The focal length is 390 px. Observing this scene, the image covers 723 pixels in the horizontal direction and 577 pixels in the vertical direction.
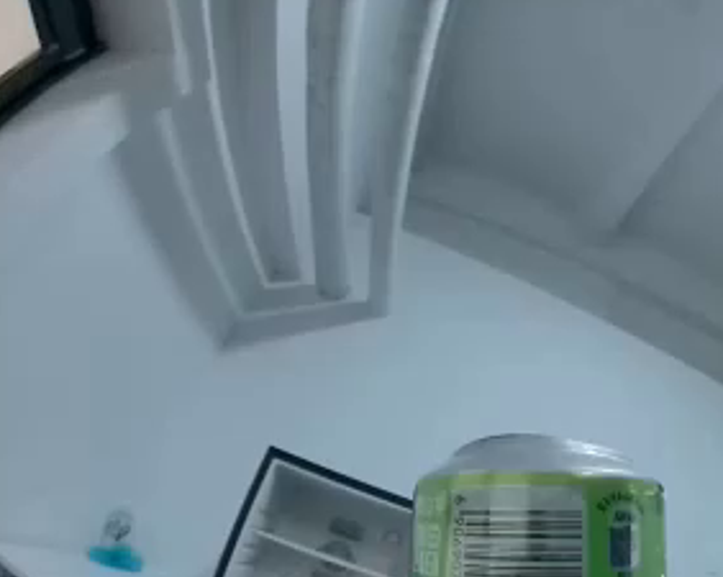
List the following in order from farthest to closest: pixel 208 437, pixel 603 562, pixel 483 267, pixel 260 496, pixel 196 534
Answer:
pixel 483 267
pixel 208 437
pixel 196 534
pixel 260 496
pixel 603 562

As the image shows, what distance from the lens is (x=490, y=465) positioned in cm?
8.2

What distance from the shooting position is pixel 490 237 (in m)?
2.107

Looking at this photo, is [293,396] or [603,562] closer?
[603,562]

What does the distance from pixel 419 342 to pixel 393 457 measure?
0.501 m

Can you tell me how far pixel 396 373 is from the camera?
1510 millimetres

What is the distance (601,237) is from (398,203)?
5.155 feet

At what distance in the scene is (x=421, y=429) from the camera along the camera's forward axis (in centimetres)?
135.2

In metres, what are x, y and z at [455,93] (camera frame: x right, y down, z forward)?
(0.432, -1.095, 2.175)

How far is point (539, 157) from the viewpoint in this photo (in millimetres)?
2158

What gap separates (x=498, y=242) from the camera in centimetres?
208.3

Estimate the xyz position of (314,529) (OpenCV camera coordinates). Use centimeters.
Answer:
(-16.4, 58.9, 91.6)

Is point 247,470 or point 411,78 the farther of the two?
point 247,470

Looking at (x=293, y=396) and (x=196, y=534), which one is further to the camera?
(x=293, y=396)

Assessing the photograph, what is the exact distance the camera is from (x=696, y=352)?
1643mm

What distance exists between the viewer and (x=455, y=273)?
186.3cm

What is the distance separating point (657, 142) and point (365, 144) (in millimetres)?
1403

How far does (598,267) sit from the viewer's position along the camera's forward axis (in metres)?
2.020

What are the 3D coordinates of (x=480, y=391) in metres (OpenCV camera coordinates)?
(0.450, 0.393, 1.453)

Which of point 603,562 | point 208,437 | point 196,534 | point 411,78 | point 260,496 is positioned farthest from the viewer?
point 208,437

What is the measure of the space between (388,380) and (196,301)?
2.391ft

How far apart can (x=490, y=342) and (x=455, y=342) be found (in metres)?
0.160

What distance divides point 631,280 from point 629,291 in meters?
0.088
